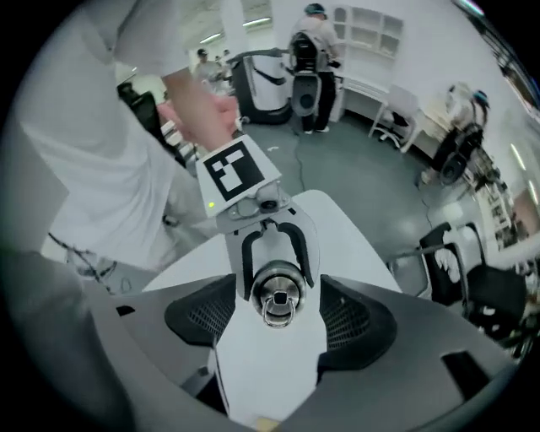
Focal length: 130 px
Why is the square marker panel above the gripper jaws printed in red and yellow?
The marker panel is actually printed in black and white, not red and yellow.
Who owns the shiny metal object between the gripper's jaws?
The photo can't tell me that.
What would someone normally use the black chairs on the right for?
They are normally used for sitting on.
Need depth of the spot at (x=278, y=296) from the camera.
Somewhere near 0.105 m.
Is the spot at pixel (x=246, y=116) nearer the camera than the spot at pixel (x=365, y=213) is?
no
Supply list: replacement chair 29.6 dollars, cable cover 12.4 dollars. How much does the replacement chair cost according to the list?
29.6 dollars
